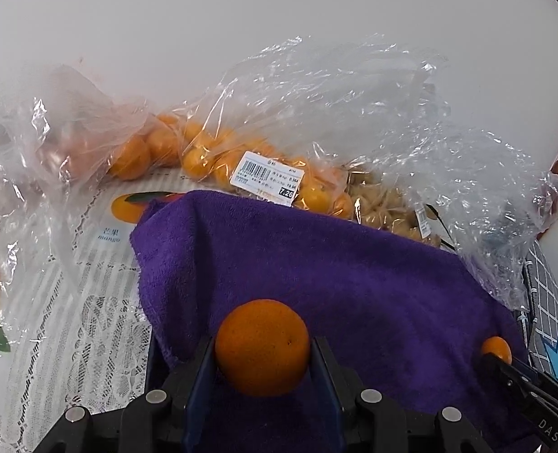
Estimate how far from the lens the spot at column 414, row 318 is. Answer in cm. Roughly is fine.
20 cm.

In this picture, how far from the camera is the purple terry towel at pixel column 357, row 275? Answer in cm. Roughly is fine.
21 cm.

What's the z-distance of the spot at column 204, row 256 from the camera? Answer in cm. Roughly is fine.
16 cm.

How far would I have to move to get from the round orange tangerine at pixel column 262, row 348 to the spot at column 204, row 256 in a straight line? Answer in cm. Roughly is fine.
8 cm.

